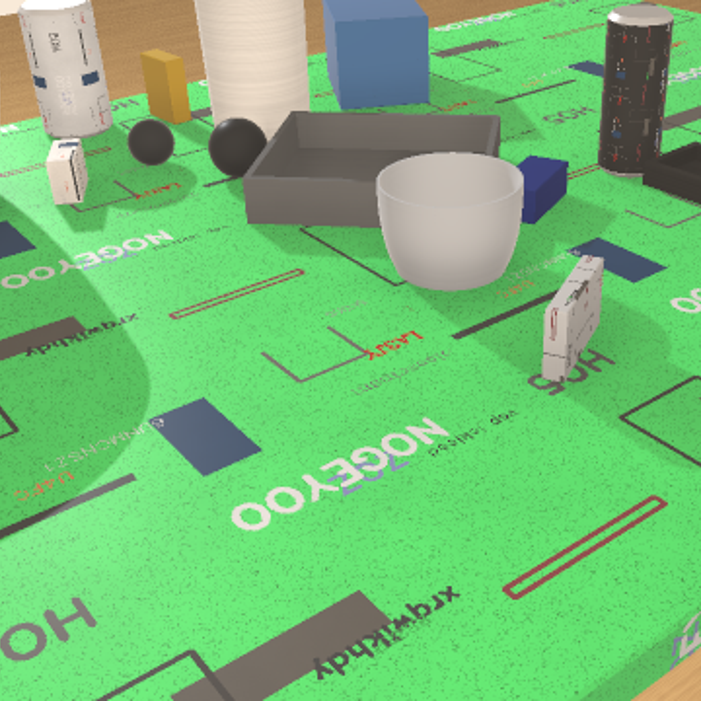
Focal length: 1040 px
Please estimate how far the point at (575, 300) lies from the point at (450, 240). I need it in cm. 11.9 cm
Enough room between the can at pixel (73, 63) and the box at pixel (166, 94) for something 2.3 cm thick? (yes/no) Yes
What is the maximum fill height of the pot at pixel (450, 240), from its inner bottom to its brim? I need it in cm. 6.4 cm
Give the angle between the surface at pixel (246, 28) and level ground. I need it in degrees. 89°
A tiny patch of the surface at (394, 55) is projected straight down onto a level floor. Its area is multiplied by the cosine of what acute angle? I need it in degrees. 90°
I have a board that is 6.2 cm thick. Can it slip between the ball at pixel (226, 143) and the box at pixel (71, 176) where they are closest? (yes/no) Yes
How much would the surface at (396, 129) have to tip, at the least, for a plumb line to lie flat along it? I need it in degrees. 0°
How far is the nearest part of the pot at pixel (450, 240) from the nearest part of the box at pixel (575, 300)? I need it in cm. 6.8 cm
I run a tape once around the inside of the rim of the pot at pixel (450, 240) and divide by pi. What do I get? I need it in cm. 9.9 cm
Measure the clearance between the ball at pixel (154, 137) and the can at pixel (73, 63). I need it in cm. 8.5 cm
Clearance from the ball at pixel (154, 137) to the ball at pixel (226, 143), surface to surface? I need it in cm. 4.4 cm
